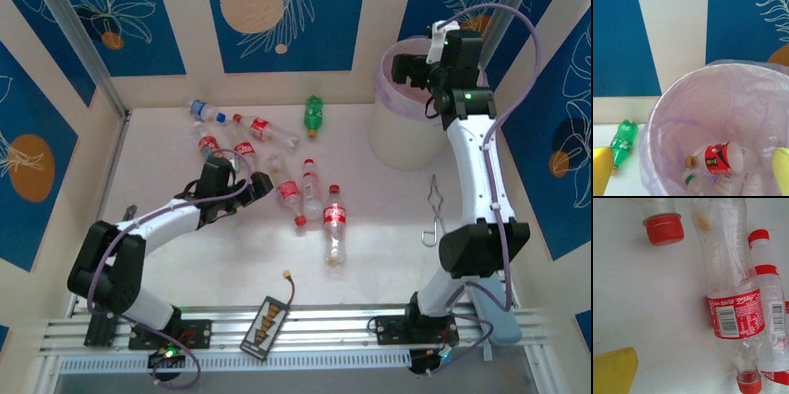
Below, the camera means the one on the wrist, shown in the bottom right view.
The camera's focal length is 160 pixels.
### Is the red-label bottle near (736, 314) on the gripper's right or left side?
right

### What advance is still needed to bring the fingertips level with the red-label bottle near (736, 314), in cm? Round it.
about 7 cm

